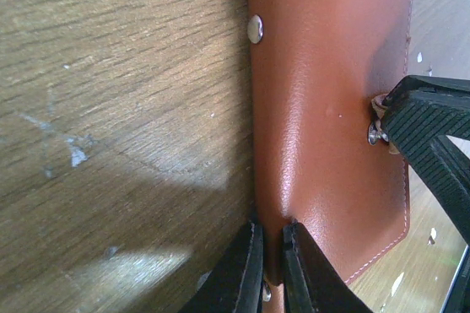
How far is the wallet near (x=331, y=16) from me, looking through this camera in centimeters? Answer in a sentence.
Along the camera's viewing axis, the wallet near (x=331, y=16) is 8.2 cm out.

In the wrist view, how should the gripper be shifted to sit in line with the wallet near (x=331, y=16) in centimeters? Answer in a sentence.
The planar move that aligns the end effector with the wallet near (x=331, y=16) is 1.5 cm right and 6.1 cm up.

